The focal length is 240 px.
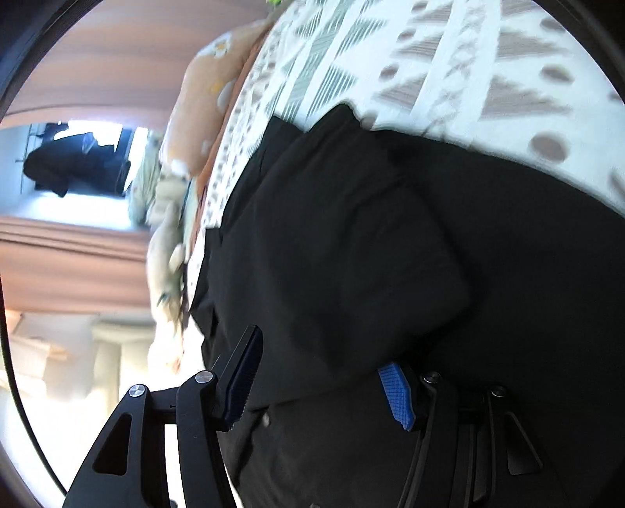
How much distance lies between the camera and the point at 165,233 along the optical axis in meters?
1.03

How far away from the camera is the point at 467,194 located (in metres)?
0.09

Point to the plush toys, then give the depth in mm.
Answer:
[168,250], 1000 mm

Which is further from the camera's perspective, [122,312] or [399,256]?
[122,312]

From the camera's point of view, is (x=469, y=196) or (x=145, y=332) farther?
(x=145, y=332)

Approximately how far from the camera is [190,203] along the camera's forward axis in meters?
1.00

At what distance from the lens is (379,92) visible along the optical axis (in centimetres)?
12.8

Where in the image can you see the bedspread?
(449, 67)

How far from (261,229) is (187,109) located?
777mm

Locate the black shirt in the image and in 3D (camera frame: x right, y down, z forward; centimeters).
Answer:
(371, 235), at (2.8, -1.7, 11.9)

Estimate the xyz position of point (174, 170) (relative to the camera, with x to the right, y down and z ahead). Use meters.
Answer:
(-0.518, -0.360, 0.718)

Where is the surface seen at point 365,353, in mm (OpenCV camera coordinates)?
(24, 41, 109)

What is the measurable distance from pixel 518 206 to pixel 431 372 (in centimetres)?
7.9

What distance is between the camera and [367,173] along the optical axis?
122 millimetres

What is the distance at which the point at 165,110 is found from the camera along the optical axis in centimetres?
90.5

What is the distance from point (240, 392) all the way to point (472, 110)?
0.510ft

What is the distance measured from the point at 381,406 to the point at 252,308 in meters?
0.13

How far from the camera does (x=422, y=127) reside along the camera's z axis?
101 millimetres

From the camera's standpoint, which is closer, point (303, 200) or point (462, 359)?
point (462, 359)

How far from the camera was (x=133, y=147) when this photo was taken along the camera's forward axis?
1507 millimetres
